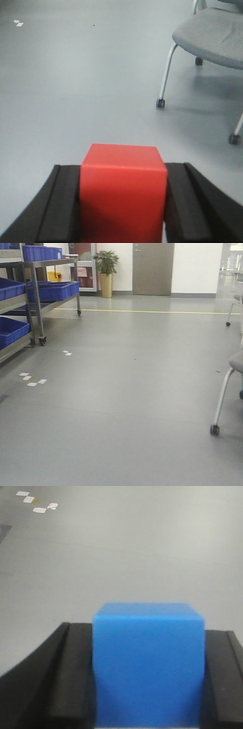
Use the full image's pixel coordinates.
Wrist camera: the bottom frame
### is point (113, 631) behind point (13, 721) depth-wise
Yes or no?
Yes

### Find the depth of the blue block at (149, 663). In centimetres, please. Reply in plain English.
11.7 cm.

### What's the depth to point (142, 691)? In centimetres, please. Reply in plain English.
Roughly 12.1 cm.

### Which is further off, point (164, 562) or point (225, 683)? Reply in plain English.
I think point (164, 562).

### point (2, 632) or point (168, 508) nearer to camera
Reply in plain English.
Point (2, 632) is closest.

